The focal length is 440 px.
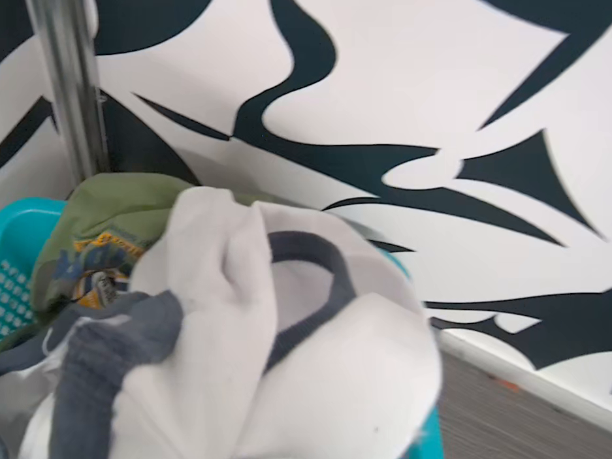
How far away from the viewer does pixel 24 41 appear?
1.006 feet

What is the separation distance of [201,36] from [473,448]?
17.05 inches

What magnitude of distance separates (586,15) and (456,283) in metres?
0.255

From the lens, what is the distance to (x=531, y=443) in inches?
19.76

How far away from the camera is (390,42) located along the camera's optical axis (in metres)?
0.297

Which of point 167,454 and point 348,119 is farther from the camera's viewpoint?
point 348,119

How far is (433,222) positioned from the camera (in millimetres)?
417

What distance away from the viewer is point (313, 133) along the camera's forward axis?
369mm

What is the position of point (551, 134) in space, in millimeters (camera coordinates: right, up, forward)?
(148, 57, 325)

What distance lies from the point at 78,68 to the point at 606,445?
61.6 cm

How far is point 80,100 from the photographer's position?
1.232 ft

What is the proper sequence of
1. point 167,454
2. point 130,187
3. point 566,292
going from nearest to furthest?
point 167,454, point 130,187, point 566,292

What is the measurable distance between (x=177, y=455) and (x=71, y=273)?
291 mm

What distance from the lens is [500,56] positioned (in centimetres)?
29.1

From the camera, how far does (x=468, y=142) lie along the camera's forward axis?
0.344 meters

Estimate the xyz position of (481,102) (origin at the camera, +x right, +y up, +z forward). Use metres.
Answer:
(0.106, 0.077, 0.317)

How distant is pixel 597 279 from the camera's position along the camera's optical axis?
420 mm

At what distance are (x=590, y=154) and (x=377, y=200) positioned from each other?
0.467ft

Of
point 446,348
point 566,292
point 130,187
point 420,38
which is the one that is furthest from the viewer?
point 446,348

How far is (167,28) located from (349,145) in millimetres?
167

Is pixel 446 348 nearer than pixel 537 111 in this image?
No

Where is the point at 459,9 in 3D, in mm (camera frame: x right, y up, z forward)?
(81, 116, 273)

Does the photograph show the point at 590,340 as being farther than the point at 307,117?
Yes
